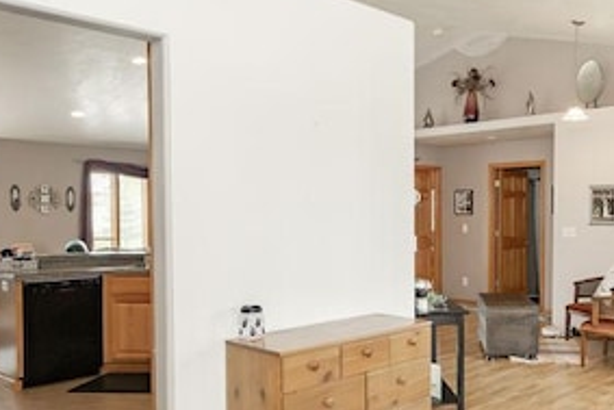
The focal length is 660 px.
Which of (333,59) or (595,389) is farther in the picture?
(595,389)

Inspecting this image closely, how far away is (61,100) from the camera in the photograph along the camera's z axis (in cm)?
701

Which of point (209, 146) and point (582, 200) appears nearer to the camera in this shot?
point (209, 146)

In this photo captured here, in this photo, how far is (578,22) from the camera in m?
5.56

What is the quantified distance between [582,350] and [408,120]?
10.1ft

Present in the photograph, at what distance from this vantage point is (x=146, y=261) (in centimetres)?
622

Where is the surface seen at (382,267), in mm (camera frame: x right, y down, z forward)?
(437, 353, 3634)

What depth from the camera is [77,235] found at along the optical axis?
10540mm

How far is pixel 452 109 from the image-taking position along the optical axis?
8782 millimetres

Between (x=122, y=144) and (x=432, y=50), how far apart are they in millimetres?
4908

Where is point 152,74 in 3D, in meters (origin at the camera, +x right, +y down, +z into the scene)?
(-0.59, -0.52, 2.79)

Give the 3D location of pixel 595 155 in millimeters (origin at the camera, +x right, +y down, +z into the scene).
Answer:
(3067, -536, 6576)

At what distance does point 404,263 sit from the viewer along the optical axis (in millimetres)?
3753

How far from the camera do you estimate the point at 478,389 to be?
16.1 feet

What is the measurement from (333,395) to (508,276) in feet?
22.6

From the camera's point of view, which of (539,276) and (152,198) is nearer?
(152,198)

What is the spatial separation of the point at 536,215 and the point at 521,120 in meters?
2.49

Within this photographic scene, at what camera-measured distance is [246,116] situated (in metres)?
2.97

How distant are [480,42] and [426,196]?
8.23 feet

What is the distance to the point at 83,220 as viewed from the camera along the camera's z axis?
34.6ft

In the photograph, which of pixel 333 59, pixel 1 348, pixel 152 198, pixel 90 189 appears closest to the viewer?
pixel 152 198

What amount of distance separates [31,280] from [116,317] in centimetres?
71

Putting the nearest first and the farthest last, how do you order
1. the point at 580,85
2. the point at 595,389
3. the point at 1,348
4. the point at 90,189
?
the point at 595,389 → the point at 1,348 → the point at 580,85 → the point at 90,189
